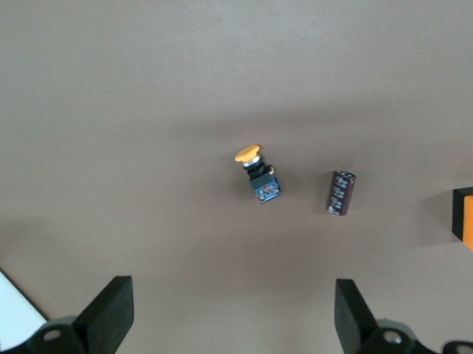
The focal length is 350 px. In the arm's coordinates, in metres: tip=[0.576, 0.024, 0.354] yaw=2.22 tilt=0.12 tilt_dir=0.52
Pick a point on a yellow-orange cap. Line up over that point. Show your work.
Yellow-orange cap: at (246, 153)
Going straight down, the gripper lands at: (253, 150)
Offset right in the picture ≈ -0.010 m
Offset up in the picture ≈ -0.005 m
Picture right, in the arm's axes = (cos(yaw), sin(yaw)) = (cos(2.22), sin(2.22)) = (-0.605, 0.797)
Picture up, in the arm's axes = (-sin(yaw), cos(yaw)) = (-0.797, -0.605)
Move = offset right × picture right + offset up × picture up = -0.010 × (-0.605, 0.797) + (-0.005) × (-0.797, -0.605) = (0.010, -0.005) m
New position = tip + move = (0.576, 0.024) + (0.010, -0.005) = (0.586, 0.019) m
Distance to move = √(0.010² + (-0.005)²) = 0.011 m
Lined up to begin with (within 0.02 m)? 0.011 < 0.02, so yes
